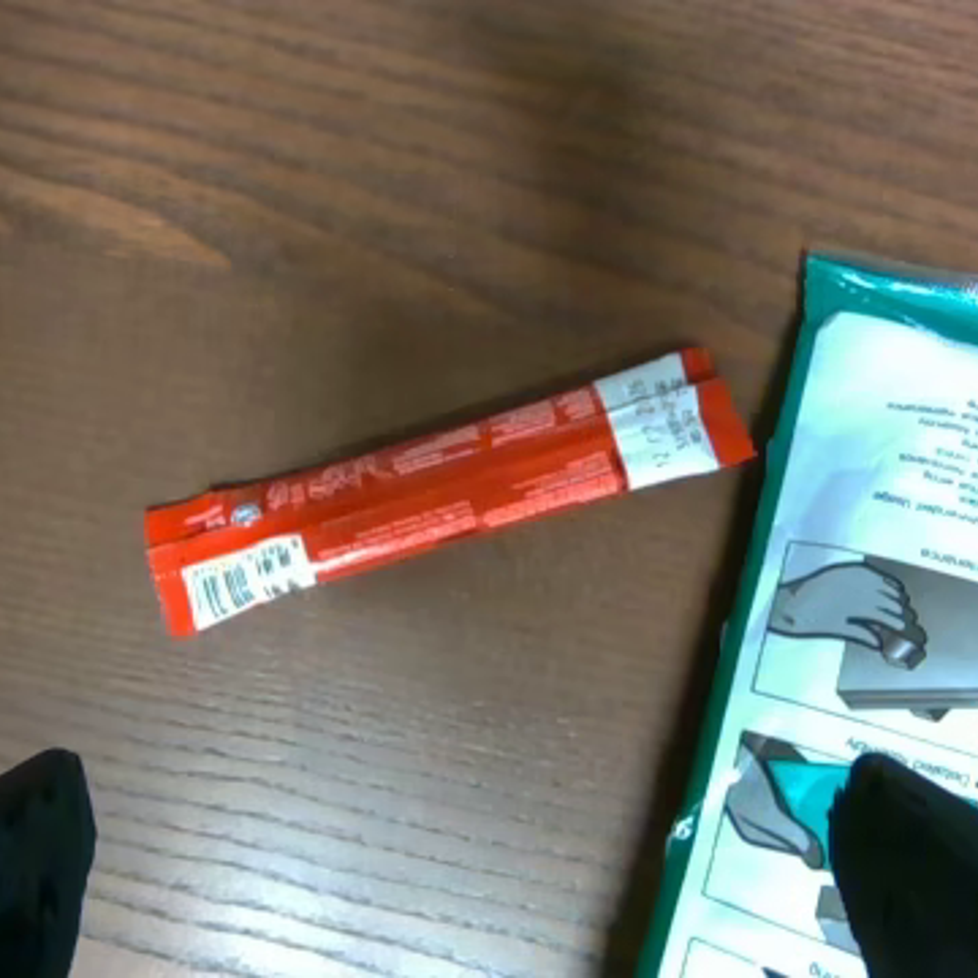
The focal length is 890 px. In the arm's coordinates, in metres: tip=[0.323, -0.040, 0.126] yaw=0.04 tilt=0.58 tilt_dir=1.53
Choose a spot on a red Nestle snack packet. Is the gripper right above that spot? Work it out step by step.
Red Nestle snack packet: at (251, 541)
Going straight down, the gripper lands at: (422, 682)
Gap right in the picture ≈ -0.046 m
Gap up in the picture ≈ 0.036 m
Picture right, in the arm's axes = (cos(yaw), sin(yaw)) = (cos(0.04), sin(0.04)) = (0.999, 0.040)
Picture up, in the arm's axes = (-sin(yaw), cos(yaw)) = (-0.040, 0.999)
Move = gap right × picture right + gap up × picture up = -0.046 × (0.999, 0.040) + 0.036 × (-0.040, 0.999) = (-0.047, 0.034) m
Goal = tip + move = (0.323, -0.040) + (-0.047, 0.034) = (0.276, -0.006) m
Distance to move = √((-0.047)² + 0.034²) = 0.058 m
Lined up (within 0.02 m)? 0.058 ≥ 0.02, so no
